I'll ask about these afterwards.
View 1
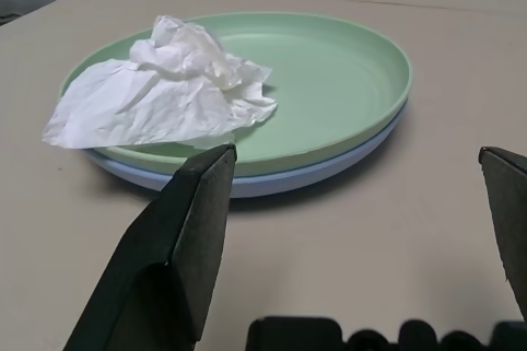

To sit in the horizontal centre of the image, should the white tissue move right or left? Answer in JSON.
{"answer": "right"}
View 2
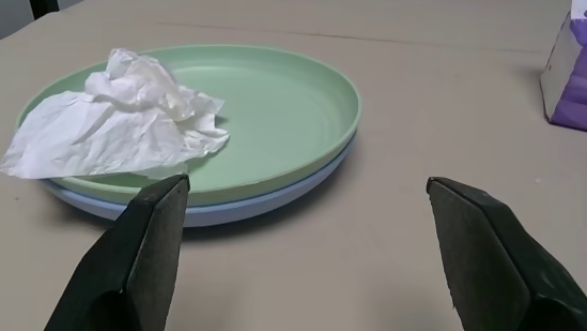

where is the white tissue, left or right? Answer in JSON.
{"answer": "left"}
